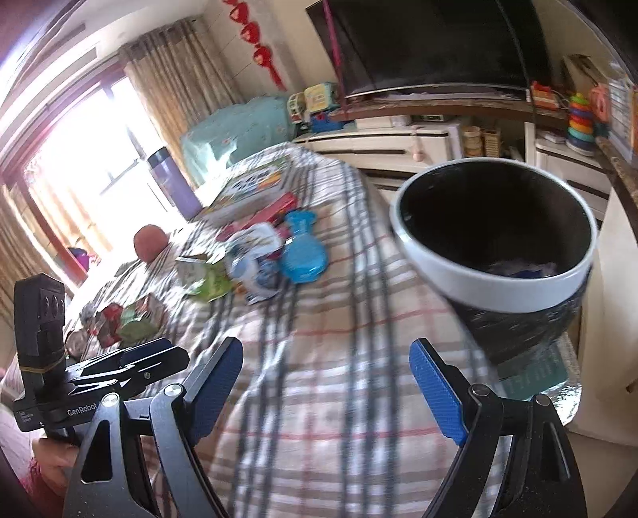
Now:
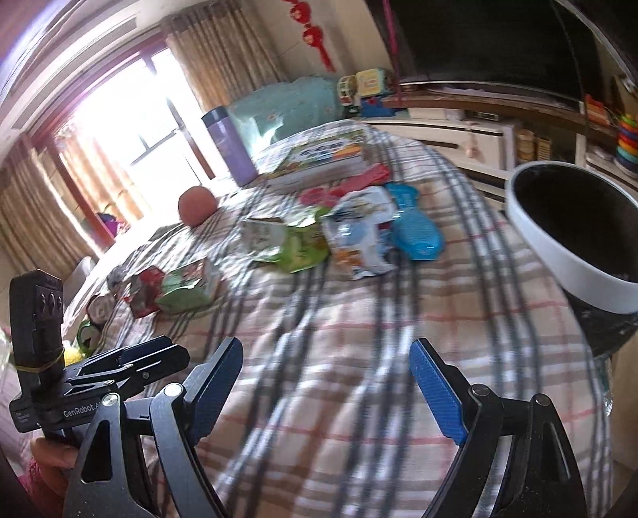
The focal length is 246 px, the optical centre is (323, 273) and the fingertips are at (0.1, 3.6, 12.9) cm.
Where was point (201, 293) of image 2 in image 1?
[148, 324]
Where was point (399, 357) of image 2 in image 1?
[272, 367]
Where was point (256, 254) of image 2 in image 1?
[187, 287]
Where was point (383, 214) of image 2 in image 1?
[267, 246]
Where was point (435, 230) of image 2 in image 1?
[321, 252]
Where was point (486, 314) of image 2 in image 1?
[352, 327]
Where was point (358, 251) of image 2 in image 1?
[242, 282]
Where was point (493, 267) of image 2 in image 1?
[366, 282]
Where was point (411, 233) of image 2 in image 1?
[293, 259]
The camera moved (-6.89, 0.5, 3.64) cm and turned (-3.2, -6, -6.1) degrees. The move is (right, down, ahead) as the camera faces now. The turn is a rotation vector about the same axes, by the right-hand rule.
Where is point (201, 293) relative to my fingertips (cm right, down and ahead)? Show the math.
Same point in image 1: (148, 324)
Lens distortion: too large to triangulate
Depth ≈ 22.9 cm
Right of the camera ≈ -12.5 cm
Down from the camera ≈ 2.1 cm
From the fingertips = (right, down, depth) - fingertips = (-12.5, 2.1, 22.9) - (0.1, 3.6, 12.9) = (-12.6, -1.5, 10.0) cm
If I closed now, would that point be between the fingertips? no
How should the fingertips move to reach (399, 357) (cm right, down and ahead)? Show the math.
Same point in image 1: (272, 367)
Lens distortion: too large to triangulate
Depth ≈ 13.3 cm
Right of the camera ≈ 4.4 cm
Down from the camera ≈ 4.9 cm
From the fingertips = (right, down, depth) - fingertips = (4.4, 4.9, 13.3) - (0.1, 3.6, 12.9) = (4.3, 1.3, 0.4) cm
If I closed now, would that point be between the fingertips? maybe
